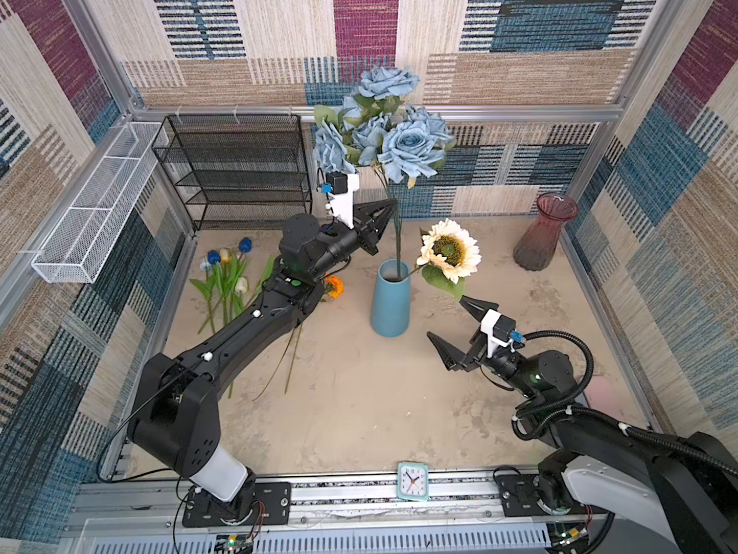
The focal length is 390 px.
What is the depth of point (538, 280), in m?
1.101
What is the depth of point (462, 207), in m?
1.266
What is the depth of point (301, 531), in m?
0.721
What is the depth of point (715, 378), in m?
0.739
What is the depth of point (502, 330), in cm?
61.6
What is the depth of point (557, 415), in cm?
61.6
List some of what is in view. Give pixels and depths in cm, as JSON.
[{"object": "red ribbed glass vase", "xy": [535, 251], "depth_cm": 106.9}, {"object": "tulip bunch with green leaves", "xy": [224, 280], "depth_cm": 106.6}, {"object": "aluminium front rail", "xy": [459, 516], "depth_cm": 73.7}, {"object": "black wire shelf rack", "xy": [229, 172], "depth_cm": 112.1}, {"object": "small teal alarm clock", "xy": [412, 478], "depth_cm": 75.7}]
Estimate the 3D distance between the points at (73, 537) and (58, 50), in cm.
91.4
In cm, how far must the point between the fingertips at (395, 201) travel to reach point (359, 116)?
16.4
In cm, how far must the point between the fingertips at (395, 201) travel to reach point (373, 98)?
18.4
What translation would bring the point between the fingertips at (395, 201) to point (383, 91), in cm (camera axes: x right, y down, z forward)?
-2.8, -14.8, -12.3
